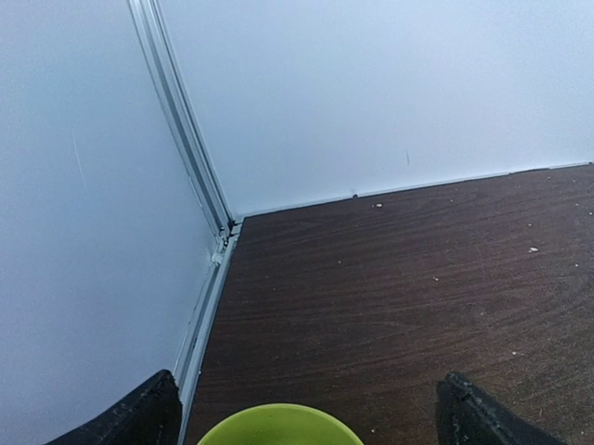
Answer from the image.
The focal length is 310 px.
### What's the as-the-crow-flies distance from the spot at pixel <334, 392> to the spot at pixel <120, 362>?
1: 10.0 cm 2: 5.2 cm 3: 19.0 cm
3

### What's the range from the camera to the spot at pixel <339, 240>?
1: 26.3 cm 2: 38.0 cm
2

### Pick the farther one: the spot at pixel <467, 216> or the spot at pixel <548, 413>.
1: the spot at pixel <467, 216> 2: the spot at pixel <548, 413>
1

